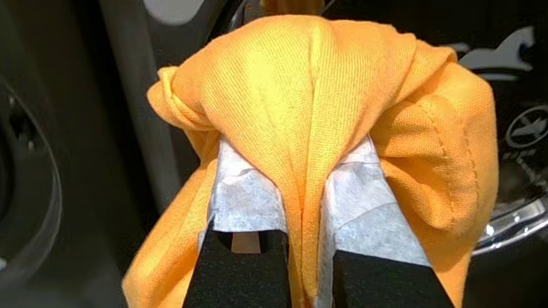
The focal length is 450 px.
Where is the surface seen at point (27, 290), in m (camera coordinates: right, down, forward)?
(-0.372, 0.206, 0.672)

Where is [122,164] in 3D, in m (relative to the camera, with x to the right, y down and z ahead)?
(-0.192, 0.013, 0.562)

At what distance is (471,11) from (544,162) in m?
0.266

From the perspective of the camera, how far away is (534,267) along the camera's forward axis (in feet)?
2.432

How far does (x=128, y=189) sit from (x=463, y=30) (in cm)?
43.7

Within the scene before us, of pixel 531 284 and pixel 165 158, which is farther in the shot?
pixel 531 284

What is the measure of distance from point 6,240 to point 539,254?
0.780 metres

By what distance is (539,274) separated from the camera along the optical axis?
0.760 metres

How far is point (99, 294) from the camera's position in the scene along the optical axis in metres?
0.708

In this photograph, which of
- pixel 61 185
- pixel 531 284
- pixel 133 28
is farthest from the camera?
pixel 531 284

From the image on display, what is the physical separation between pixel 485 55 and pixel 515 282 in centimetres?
47.8

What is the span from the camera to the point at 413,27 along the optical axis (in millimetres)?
417

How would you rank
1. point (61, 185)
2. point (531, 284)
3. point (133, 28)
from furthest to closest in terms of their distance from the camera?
point (531, 284) → point (61, 185) → point (133, 28)

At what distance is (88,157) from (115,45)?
16.8 centimetres

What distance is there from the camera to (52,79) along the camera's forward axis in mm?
443

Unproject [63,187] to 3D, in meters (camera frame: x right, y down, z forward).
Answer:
(-0.256, 0.040, 0.539)

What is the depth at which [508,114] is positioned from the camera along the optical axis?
1.655 ft

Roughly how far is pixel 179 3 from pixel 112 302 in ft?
1.771

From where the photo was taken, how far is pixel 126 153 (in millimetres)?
560

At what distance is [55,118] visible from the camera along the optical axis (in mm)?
471

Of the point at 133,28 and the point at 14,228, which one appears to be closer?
the point at 133,28

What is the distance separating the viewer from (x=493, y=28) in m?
0.431

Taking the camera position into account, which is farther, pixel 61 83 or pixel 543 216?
pixel 543 216
